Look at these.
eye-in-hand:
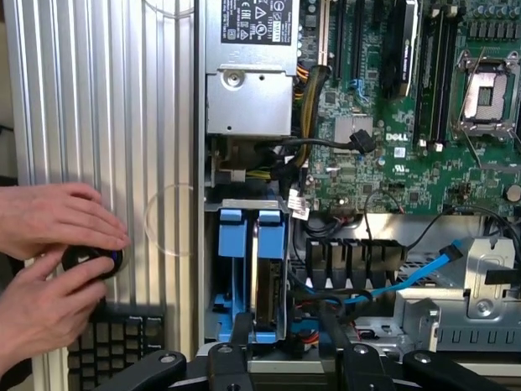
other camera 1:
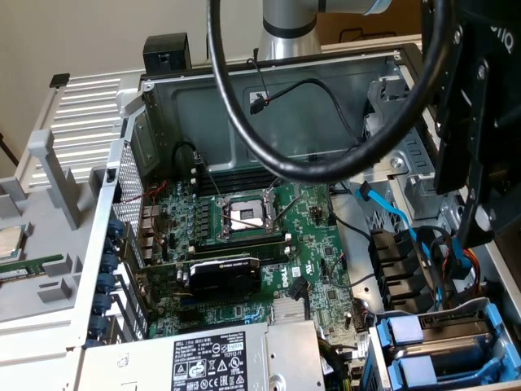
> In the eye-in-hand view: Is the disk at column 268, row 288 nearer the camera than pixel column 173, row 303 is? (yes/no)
Yes.
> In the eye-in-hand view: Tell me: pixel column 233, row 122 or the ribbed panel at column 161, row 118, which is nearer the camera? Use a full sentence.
Of pixel column 233, row 122 and the ribbed panel at column 161, row 118, the camera is closer to pixel column 233, row 122.
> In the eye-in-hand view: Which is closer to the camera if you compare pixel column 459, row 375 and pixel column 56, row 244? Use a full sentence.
Between pixel column 459, row 375 and pixel column 56, row 244, the lens is nearest to pixel column 459, row 375.
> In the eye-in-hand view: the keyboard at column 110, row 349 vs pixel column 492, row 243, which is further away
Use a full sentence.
Of the pair the keyboard at column 110, row 349 and pixel column 492, row 243, the one farther out is the keyboard at column 110, row 349.
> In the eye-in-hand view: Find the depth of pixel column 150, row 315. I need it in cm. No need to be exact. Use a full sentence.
Looking through the camera, pixel column 150, row 315 is about 43 centimetres away.
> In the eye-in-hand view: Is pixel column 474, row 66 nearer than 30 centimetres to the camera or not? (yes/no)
No.
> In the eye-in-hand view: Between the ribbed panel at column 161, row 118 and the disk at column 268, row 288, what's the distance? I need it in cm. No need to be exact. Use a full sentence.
As the crow flies, the ribbed panel at column 161, row 118 to the disk at column 268, row 288 is 26 centimetres.
